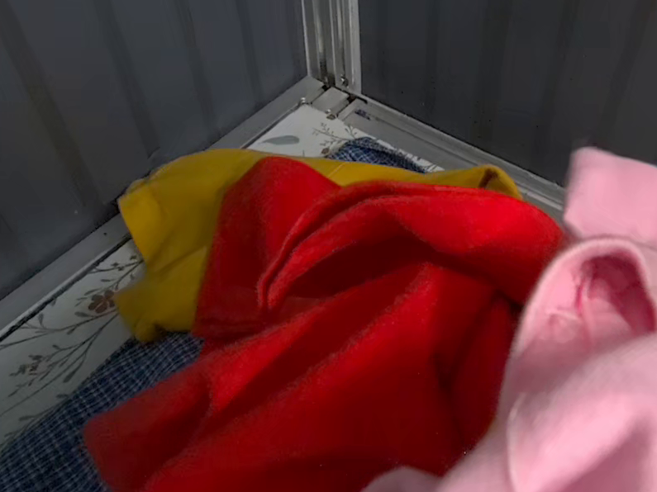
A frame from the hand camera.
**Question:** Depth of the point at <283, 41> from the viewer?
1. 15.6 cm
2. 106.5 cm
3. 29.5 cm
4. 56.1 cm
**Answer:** 4. 56.1 cm

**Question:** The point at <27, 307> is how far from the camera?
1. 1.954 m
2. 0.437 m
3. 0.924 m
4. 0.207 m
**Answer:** 2. 0.437 m

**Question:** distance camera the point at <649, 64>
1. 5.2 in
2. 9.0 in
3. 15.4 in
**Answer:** 3. 15.4 in

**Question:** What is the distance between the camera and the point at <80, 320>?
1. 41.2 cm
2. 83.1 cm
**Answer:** 1. 41.2 cm

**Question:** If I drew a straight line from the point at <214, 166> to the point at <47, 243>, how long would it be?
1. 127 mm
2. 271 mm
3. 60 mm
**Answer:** 1. 127 mm

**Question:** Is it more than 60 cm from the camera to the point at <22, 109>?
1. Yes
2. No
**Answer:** 2. No

